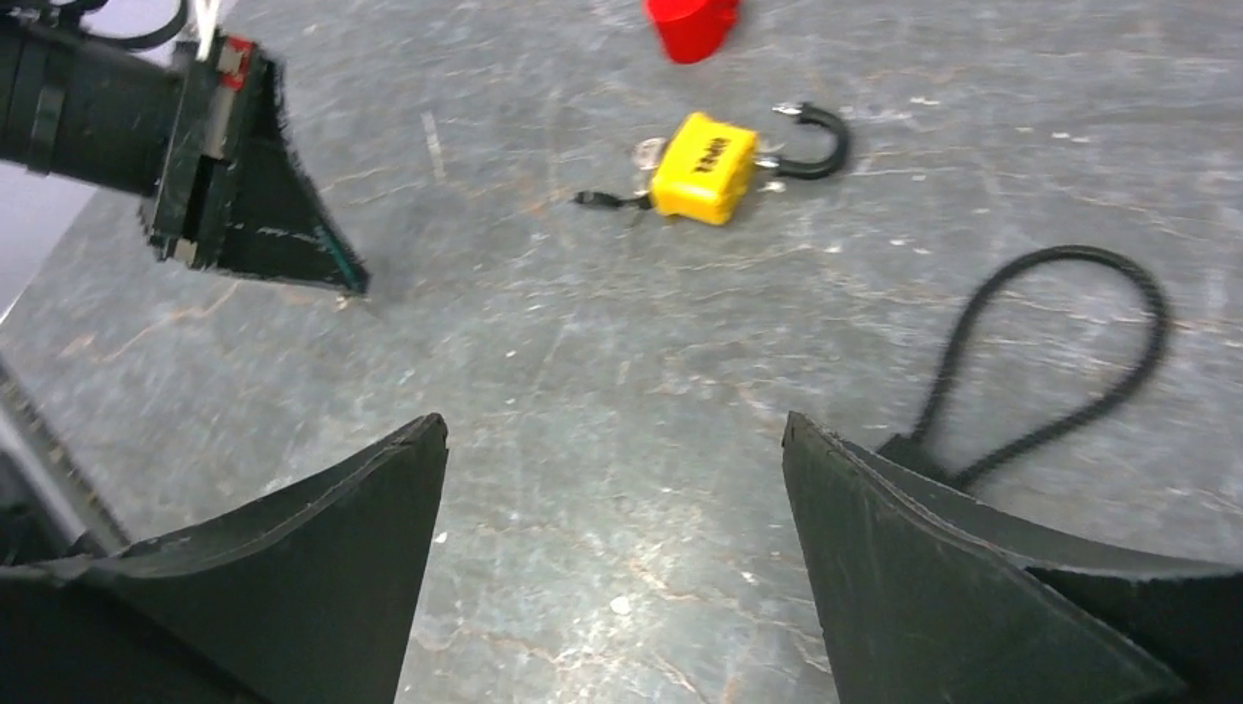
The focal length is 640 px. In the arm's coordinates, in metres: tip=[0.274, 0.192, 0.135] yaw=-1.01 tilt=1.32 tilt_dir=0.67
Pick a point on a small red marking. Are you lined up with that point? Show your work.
Small red marking: at (236, 62)
Spot straight below the gripper: (732, 514)
Error right in the image ≈ -0.155 m
Error up in the image ≈ 0.162 m
Image right, in the arm's axes = (cos(yaw), sin(yaw)) = (cos(-1.01), sin(-1.01)) = (0.532, -0.847)
Image up, in the arm's axes = (-sin(yaw), cos(yaw)) = (0.847, 0.532)
Move = error right × image right + error up × image up = -0.155 × (0.532, -0.847) + 0.162 × (0.847, 0.532) = (0.055, 0.217) m
Goal = tip + move = (0.274, 0.192) + (0.055, 0.217) = (0.329, 0.409) m
Length of the move = √(0.055² + 0.217²) = 0.224 m
Lined up (within 0.02 m)? 0.224 ≥ 0.02, so no
